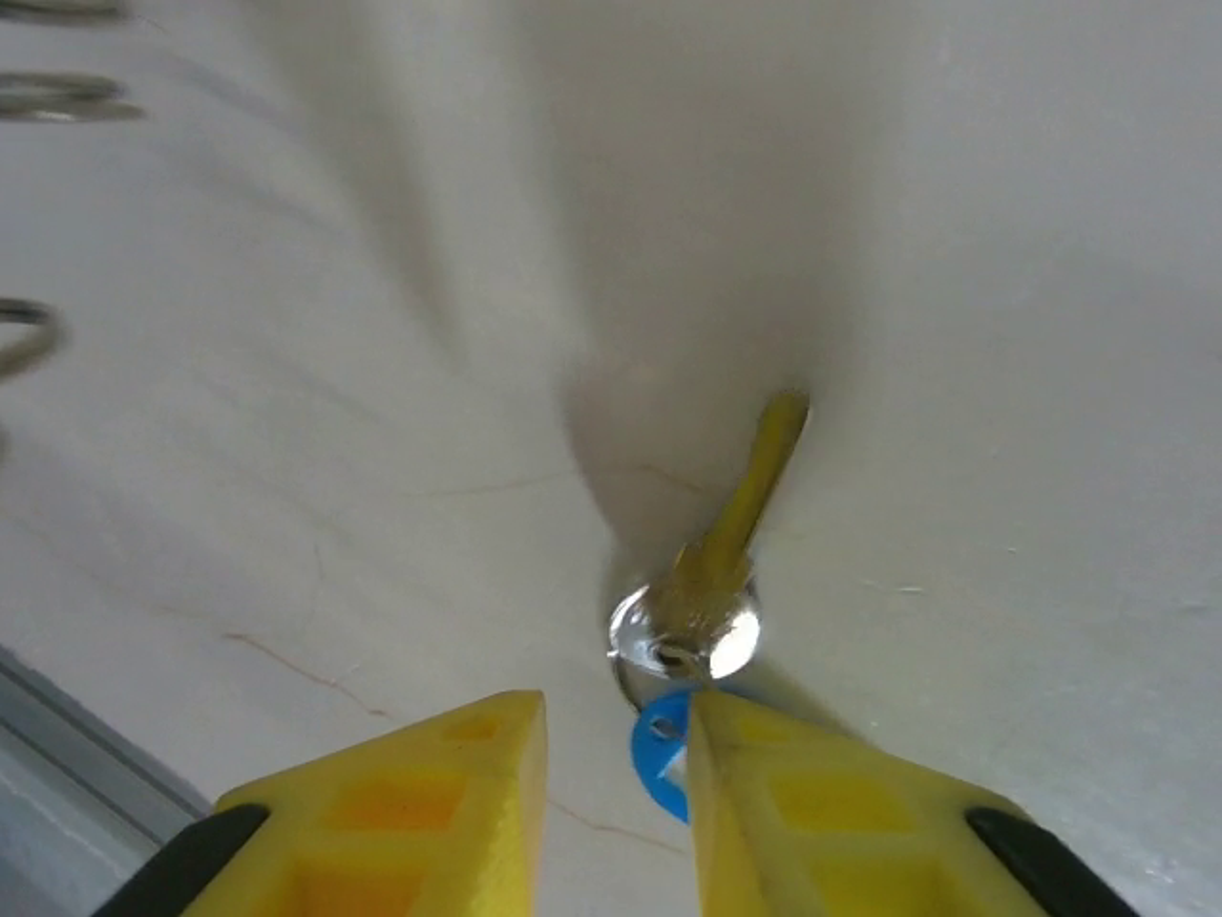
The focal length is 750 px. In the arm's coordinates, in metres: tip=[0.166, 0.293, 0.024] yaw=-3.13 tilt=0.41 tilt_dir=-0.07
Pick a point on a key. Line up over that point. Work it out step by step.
Key: at (711, 575)
Going straight down, the gripper lands at: (645, 680)
Error right in the picture ≈ 0.008 m
Error up in the picture ≈ 0.020 m
Picture right, in the arm's axes = (cos(yaw), sin(yaw)) = (cos(-3.13), sin(-3.13)) = (-1.000, -0.012)
Picture up, in the arm's axes = (-sin(yaw), cos(yaw)) = (0.012, -1.000)
Move = error right × picture right + error up × picture up = 0.008 × (-1.000, -0.012) + 0.020 × (0.012, -1.000) = (-0.008, -0.020) m
Target = tip + move = (0.166, 0.293) + (-0.008, -0.020) = (0.158, 0.273) m
Distance to move = √((-0.008)² + (-0.020)²) = 0.022 m
Already lined up (within 0.02 m)? 0.022 ≥ 0.02, so no
